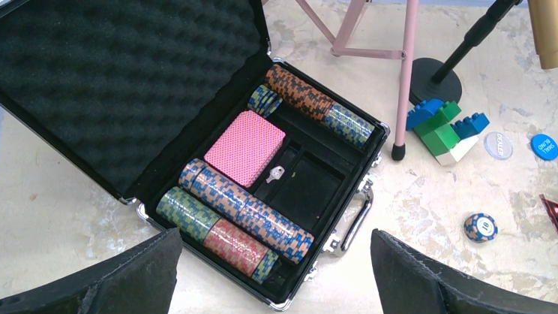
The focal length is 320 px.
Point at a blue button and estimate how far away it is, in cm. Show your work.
Position in the image: (545, 146)
Edge pixels: (534, 136), (555, 158)
Span in the image = √((555 - 534)² + (158 - 136)²) = 30 px
True span ≈ 5.1 cm
Distance from the camera = focal length × true span / span in the image = 320 × 5.1 / 30 = 54.4 cm
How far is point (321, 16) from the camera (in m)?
0.578
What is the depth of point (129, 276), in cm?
9.7
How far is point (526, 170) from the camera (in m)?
0.534
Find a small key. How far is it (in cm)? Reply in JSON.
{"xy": [277, 170], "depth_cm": 44.4}
